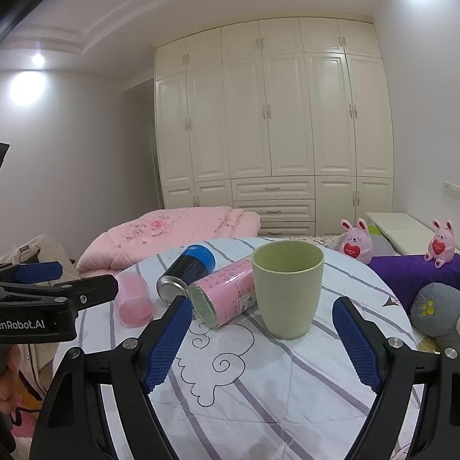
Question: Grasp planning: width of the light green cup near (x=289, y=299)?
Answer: Something like 6.9 cm.

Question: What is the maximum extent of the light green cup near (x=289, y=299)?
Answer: Estimated 11.5 cm.

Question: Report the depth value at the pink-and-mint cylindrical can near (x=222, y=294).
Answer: Roughly 25.1 cm.

